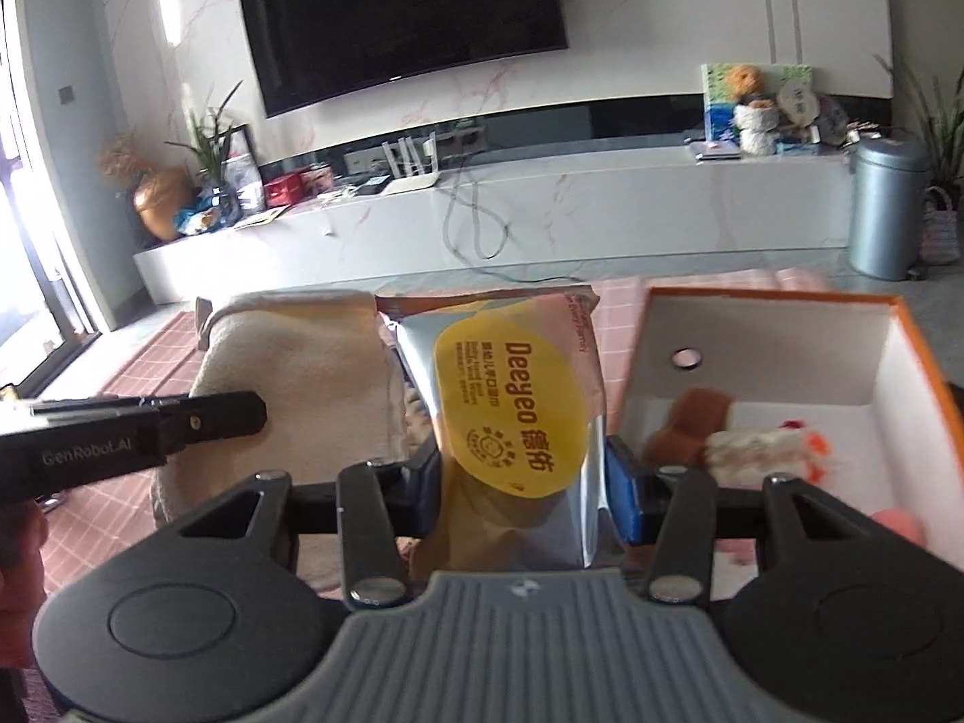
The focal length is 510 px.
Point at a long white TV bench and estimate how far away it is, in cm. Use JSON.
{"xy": [537, 207], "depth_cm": 160.9}
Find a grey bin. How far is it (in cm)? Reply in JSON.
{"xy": [885, 207], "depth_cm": 118.5}
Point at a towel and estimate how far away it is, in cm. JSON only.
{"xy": [301, 369], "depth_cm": 22.1}
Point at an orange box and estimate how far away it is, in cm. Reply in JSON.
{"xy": [937, 384], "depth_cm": 24.4}
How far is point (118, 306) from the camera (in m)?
2.047
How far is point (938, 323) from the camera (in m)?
1.066
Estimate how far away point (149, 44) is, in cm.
165.3
